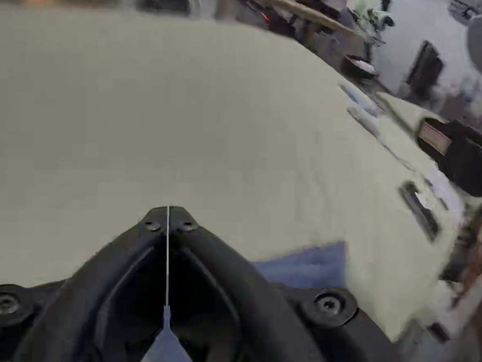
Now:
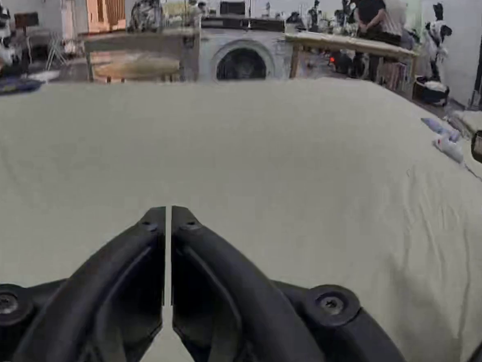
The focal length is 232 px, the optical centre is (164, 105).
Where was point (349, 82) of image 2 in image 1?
[271, 34]
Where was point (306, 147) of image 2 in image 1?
[200, 81]
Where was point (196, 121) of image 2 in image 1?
[89, 43]
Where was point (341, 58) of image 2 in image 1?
[275, 17]
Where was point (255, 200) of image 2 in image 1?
[123, 126]
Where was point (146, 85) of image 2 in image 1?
[53, 7]
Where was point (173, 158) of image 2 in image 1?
[51, 76]
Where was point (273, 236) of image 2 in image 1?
[134, 167]
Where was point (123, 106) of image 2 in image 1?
[21, 26]
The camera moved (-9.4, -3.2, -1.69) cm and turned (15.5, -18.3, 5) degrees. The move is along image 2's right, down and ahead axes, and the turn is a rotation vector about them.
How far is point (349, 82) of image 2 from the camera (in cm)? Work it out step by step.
Match in image 1: (271, 34)
Lens distortion: too large to triangulate
Depth ~ 95.1 cm
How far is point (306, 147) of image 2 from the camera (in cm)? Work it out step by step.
Match in image 1: (200, 81)
Lens distortion: too large to triangulate
Depth ~ 47.0 cm
